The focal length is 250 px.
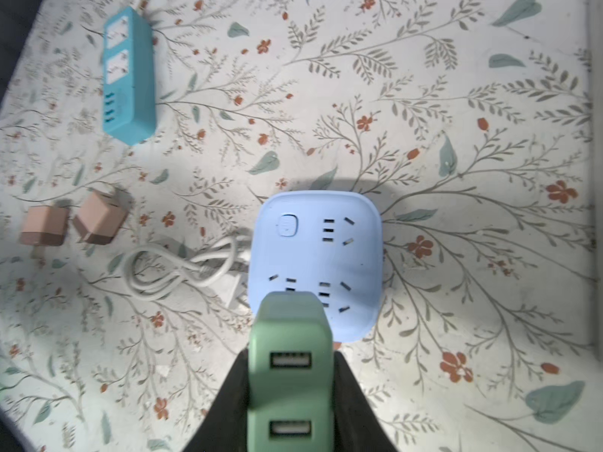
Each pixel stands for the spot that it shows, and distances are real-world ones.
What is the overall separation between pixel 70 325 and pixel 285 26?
1.302 feet

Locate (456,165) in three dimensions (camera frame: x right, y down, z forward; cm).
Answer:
(11.5, -4.2, 19.2)

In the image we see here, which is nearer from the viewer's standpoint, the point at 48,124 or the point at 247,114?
the point at 247,114

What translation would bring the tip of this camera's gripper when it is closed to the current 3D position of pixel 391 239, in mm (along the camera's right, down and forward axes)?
(73, -39, 102)

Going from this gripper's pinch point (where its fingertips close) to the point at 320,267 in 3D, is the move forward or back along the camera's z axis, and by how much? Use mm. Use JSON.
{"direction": "forward", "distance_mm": 85}

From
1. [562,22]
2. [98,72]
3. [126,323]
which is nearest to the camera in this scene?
[562,22]

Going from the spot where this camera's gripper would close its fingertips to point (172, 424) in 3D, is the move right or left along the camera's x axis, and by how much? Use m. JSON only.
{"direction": "left", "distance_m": 0.112}

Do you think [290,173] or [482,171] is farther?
[290,173]

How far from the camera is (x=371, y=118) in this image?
217 mm

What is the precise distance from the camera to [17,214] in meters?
0.357

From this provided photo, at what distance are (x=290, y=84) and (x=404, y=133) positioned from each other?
0.119 meters

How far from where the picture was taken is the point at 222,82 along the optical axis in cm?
27.5

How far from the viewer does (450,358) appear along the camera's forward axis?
6.88 inches

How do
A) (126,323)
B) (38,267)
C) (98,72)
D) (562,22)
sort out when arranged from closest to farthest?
(562,22) → (126,323) → (38,267) → (98,72)

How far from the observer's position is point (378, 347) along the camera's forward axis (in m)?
0.189

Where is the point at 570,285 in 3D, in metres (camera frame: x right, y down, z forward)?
(0.164, 0.034, 0.162)

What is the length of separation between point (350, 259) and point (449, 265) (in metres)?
0.072

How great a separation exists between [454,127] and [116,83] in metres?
0.355

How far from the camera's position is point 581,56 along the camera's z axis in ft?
0.586

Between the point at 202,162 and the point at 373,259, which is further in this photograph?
the point at 202,162

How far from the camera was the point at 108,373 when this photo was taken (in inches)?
10.24

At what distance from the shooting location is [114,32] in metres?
0.303

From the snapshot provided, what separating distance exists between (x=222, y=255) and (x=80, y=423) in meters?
0.237

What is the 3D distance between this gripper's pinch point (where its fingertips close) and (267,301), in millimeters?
23

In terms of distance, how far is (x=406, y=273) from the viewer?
19.1 centimetres

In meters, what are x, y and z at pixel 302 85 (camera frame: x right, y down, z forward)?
(0.001, -0.128, 0.243)

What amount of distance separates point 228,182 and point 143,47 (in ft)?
0.700
